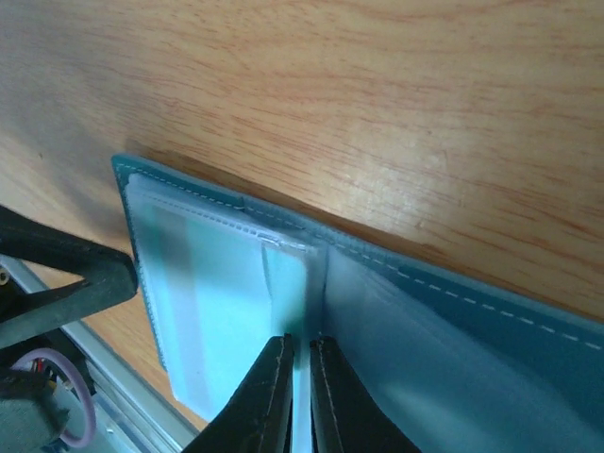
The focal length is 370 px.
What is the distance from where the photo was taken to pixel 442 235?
0.068 meters

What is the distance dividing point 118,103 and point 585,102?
120 mm

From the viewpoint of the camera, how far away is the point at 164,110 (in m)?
0.104

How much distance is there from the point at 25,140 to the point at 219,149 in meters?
0.148

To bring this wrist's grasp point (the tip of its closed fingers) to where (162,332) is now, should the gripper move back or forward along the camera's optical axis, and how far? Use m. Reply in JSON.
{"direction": "forward", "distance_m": 0.036}

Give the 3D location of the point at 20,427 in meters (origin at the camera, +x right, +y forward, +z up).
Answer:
(-0.058, 0.077, -0.042)

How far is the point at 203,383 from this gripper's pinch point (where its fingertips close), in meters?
0.055

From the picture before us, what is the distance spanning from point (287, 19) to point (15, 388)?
9.1cm

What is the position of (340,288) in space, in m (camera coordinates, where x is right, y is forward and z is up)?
(0.009, 0.080, -0.014)

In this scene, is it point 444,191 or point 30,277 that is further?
point 30,277

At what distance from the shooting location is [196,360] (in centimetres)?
12.5

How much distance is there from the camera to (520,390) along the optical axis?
0.064 meters

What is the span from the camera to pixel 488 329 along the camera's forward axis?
0.064m

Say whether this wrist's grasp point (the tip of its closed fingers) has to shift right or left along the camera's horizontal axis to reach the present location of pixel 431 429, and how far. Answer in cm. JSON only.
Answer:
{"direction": "right", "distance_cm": 2.8}

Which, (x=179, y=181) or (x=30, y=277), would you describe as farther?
(x=30, y=277)

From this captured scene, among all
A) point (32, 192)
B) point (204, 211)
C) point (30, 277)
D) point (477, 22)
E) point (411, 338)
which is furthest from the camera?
point (30, 277)

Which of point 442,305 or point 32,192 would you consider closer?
point 442,305

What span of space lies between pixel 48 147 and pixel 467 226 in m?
0.181

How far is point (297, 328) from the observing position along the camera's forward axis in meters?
0.088

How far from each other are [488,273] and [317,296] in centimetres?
3.5

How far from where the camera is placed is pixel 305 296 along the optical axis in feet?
0.272

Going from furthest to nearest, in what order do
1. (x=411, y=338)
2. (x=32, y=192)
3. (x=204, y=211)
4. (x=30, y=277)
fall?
(x=30, y=277), (x=32, y=192), (x=204, y=211), (x=411, y=338)

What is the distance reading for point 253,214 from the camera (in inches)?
3.59

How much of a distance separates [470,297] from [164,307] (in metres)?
0.095

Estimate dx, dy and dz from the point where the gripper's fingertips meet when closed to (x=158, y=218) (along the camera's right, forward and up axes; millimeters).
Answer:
(-41, 9, 35)

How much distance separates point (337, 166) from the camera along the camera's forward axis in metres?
0.076

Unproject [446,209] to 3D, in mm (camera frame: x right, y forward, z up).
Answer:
(26, 65, 2)
